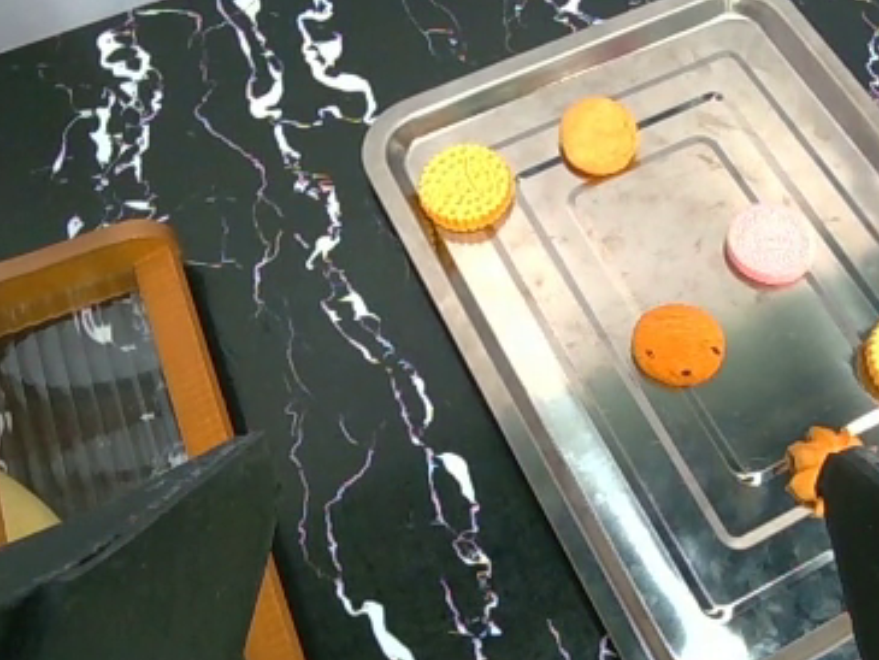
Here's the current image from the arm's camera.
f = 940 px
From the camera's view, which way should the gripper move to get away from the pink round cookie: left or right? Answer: left
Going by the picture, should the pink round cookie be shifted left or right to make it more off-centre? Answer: right
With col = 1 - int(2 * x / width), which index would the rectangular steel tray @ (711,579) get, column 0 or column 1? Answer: column 0
